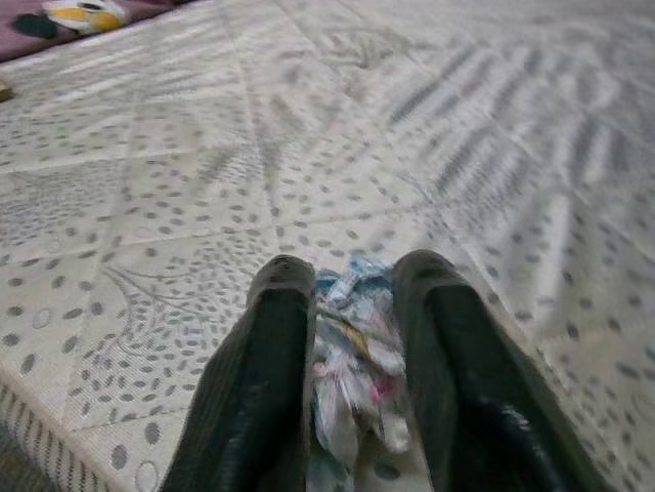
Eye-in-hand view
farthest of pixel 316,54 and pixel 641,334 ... pixel 316,54
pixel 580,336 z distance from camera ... 7.2 inches
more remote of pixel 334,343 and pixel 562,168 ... pixel 562,168
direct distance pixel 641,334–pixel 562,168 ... 5.5 inches
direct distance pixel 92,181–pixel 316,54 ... 11.5 inches
